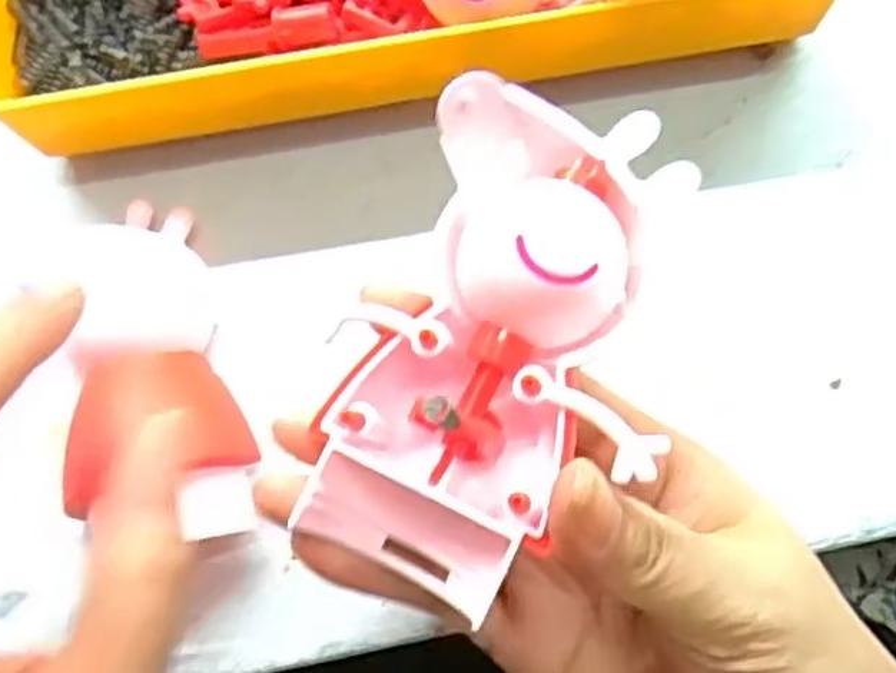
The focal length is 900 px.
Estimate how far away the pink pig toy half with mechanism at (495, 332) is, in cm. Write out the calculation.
Endpoints: (621, 121), (473, 631)
Actual span ≈ 11.0 cm
Apparent span = √((621 − 473)² + (631 − 121)²) = 531 px
Distance = focal length × actual span ÷ apparent span = 900 × 11.0 ÷ 531 = 18.6 cm
